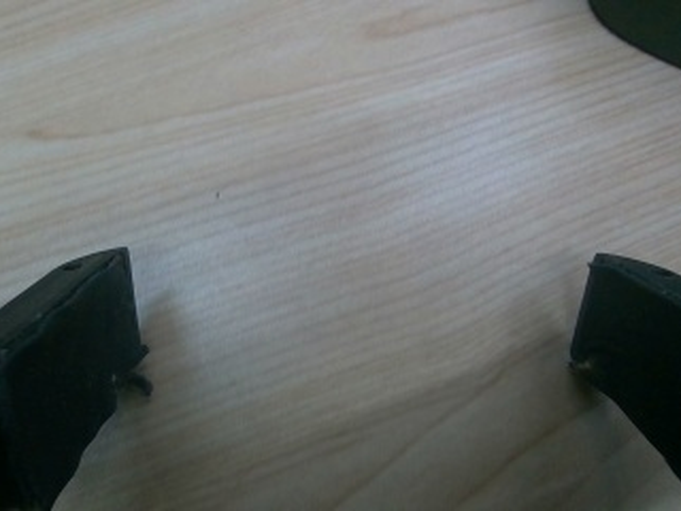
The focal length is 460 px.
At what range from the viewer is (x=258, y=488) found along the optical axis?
0.085 meters

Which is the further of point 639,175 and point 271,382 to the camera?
point 639,175

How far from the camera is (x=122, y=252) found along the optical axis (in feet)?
0.257

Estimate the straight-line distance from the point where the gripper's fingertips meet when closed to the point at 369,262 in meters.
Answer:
0.014

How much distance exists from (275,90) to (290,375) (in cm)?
7.1

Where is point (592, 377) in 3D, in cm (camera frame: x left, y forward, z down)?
(-4.8, 9.0, 2.3)

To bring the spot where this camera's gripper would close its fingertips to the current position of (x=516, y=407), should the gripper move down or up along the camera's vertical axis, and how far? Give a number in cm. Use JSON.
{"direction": "down", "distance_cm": 2.2}

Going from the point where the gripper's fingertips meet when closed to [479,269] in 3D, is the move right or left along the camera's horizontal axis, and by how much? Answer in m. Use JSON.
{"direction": "right", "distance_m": 0.028}

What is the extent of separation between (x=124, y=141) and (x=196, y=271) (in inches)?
1.54

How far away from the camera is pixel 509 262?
0.341 ft

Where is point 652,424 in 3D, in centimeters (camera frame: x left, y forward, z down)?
(-5.0, 7.7, 2.7)

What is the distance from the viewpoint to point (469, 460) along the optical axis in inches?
3.50

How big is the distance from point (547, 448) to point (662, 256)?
51 millimetres

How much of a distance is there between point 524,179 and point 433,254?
0.030m

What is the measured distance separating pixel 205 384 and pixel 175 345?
0.033 ft

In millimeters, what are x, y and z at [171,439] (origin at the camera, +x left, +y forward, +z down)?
(33, 86, 35)

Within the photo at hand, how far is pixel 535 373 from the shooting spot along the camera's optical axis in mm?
96

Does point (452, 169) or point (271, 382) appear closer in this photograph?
point (271, 382)

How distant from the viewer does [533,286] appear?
0.336 feet

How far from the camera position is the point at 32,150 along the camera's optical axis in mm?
106

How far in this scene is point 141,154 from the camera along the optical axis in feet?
0.354

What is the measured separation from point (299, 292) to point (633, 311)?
0.197 ft

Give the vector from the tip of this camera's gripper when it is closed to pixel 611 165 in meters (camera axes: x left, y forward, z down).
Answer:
(-0.063, 0.001, -0.029)

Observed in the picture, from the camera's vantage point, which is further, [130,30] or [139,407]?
[130,30]

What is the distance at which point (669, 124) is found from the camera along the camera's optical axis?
120 mm
